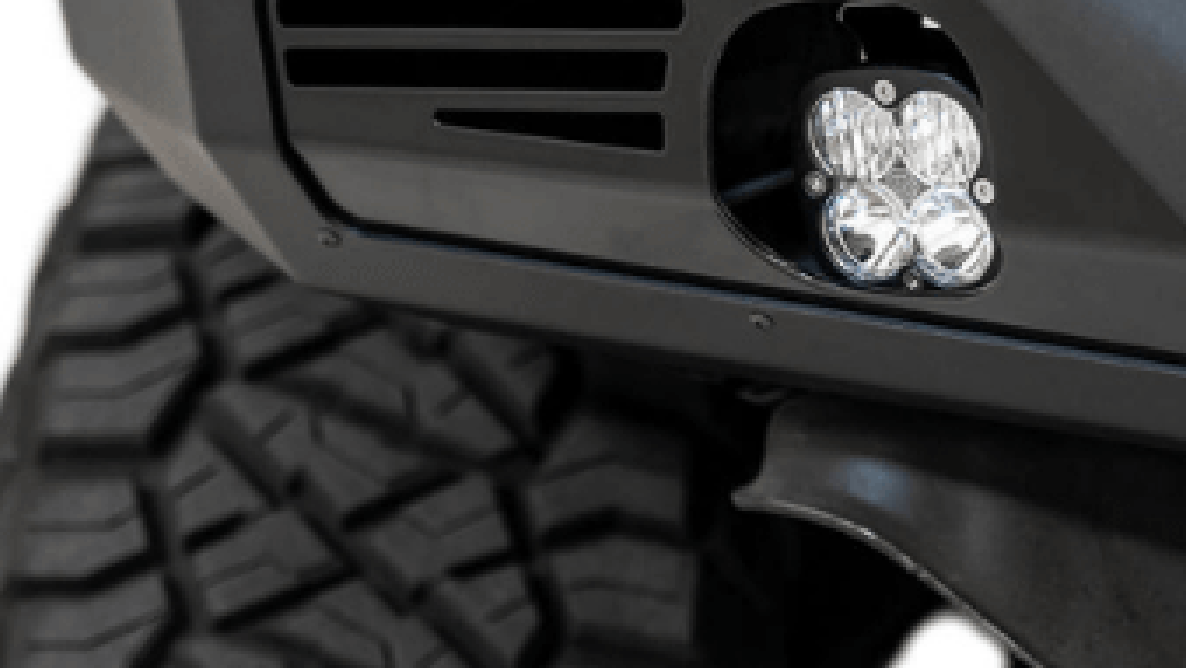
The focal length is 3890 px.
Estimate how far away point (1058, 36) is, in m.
1.461
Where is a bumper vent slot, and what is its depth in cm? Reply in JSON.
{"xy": [474, 64], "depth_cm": 159.8}
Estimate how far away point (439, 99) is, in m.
1.600
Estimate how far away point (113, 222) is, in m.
1.978
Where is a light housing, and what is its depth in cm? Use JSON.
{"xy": [897, 180], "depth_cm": 155.4}
